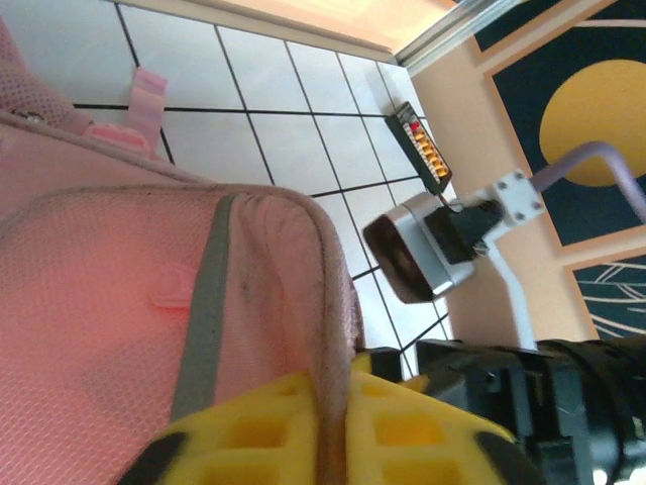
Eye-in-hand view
the surface at [368, 398] observed depth - 8 centimetres
the surface at [620, 412] range from camera - 15 centimetres
the surface at [487, 117]–the surface at [368, 398] distance - 71 centimetres
